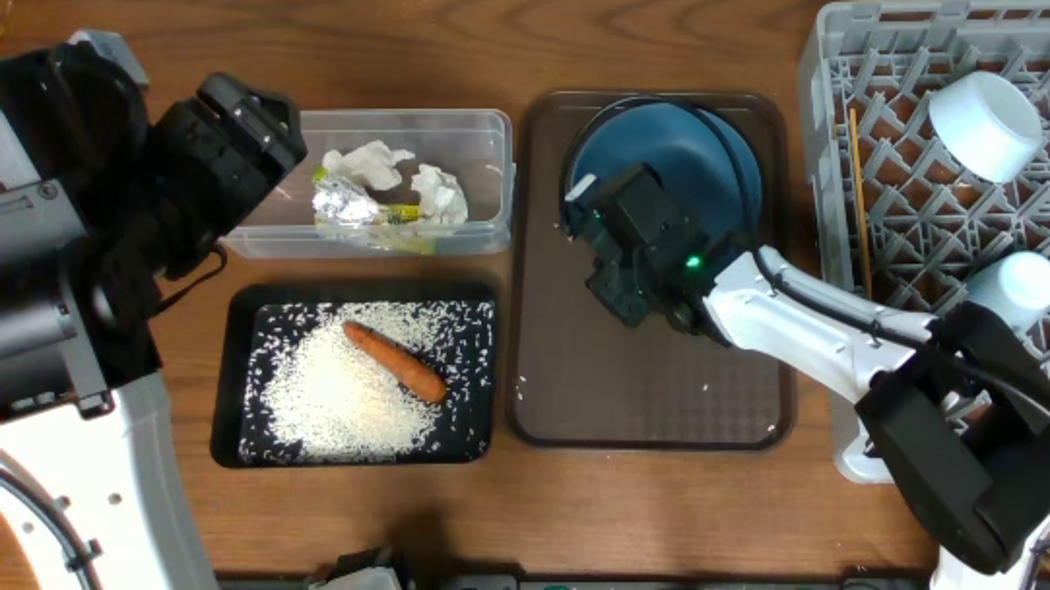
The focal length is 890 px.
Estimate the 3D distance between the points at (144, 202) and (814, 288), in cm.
39.3
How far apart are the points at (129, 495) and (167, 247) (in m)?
0.15
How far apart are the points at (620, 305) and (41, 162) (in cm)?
51.2
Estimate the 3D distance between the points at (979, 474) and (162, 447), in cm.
40.0
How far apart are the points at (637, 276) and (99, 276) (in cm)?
47.2
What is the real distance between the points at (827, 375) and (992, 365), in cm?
10.7
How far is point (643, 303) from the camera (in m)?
0.83
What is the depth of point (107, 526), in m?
0.35
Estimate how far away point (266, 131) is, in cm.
50.3
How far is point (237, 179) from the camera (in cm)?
49.6
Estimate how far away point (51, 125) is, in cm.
39.4
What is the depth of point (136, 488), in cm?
35.6
